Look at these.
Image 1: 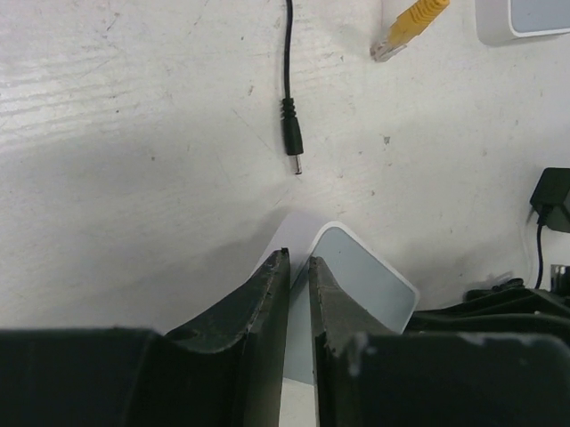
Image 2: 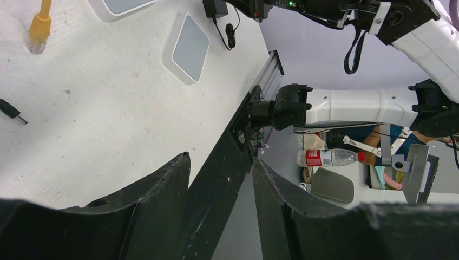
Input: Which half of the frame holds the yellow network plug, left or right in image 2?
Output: left
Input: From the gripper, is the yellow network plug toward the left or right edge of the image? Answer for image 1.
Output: right
